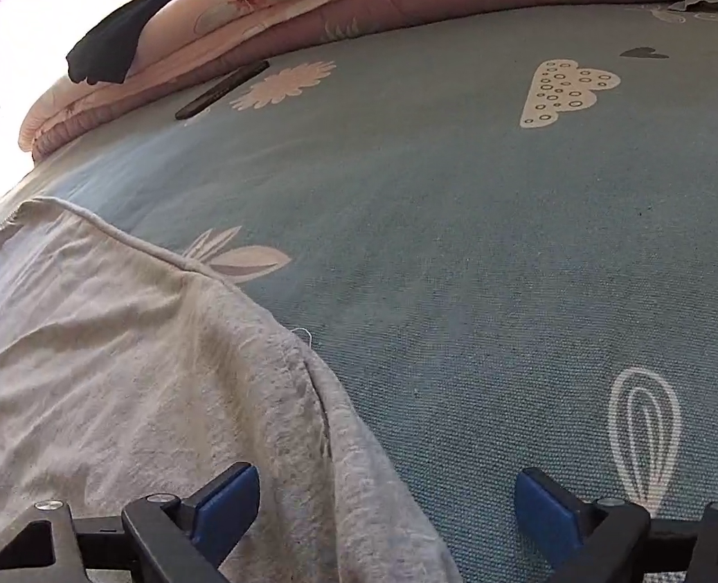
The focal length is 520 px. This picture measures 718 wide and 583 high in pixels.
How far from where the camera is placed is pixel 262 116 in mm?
528

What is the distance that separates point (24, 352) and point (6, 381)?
28 millimetres

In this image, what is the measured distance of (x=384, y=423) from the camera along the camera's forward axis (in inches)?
6.98

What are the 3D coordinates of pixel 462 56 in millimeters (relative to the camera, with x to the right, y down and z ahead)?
(97, -235, 467)

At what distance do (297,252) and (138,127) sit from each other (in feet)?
2.256

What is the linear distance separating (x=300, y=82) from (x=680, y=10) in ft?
1.503

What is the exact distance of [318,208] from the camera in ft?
1.025

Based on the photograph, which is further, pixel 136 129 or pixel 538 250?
pixel 136 129

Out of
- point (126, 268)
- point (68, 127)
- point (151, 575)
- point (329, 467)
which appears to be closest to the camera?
point (151, 575)

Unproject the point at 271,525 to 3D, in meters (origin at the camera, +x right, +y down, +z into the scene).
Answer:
(-0.025, 0.064, 0.132)

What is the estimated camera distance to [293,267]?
0.272 m

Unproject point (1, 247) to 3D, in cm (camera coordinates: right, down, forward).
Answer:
(-50.6, -7.9, 60.6)

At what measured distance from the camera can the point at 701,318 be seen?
159mm

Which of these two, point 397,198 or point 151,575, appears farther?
point 397,198

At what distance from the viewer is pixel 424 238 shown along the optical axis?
250 mm

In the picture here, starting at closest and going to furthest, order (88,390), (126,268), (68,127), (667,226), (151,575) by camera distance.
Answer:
(151,575), (667,226), (88,390), (126,268), (68,127)

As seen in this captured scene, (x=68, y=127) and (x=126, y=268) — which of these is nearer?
(x=126, y=268)

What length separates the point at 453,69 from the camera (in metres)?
0.438

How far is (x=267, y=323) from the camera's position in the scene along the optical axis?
0.202 meters

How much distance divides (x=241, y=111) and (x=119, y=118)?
62.4 cm

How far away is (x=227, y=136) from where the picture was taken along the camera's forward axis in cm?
52.3

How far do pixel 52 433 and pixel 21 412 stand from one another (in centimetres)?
6.5

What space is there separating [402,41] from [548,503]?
2.011 ft
